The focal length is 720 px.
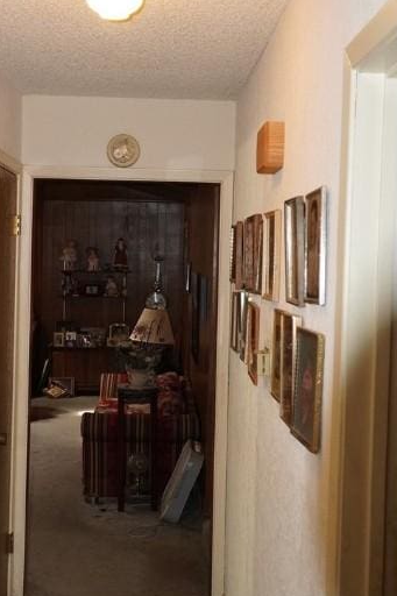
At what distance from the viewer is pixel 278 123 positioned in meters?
2.19

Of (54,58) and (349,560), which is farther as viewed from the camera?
(54,58)

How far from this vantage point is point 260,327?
2.62m

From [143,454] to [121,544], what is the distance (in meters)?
0.72

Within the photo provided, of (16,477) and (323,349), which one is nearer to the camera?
(323,349)

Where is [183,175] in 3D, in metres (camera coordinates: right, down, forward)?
(-0.07, -0.60, 3.54)

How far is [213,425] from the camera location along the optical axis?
380 cm

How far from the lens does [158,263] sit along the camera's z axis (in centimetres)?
874

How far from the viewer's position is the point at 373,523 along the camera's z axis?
144 cm

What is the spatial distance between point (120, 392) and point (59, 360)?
377 cm

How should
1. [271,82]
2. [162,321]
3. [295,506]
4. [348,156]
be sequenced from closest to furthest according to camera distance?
[348,156], [295,506], [271,82], [162,321]

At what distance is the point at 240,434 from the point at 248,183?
1078 mm

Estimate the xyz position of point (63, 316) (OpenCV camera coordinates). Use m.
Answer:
(-1.64, 0.22, 8.73)

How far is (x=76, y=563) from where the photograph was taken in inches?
161

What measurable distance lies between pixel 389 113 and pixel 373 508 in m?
0.76

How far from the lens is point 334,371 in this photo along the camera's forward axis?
4.90ft

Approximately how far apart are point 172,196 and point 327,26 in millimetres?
6698

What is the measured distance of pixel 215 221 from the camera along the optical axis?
369cm

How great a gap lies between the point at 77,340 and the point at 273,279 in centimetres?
645

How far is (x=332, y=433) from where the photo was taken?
1497 millimetres

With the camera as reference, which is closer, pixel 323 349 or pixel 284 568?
pixel 323 349

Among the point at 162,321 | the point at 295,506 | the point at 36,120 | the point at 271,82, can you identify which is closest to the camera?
the point at 295,506

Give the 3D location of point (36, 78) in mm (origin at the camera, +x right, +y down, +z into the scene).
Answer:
(-721, -979, 3164)
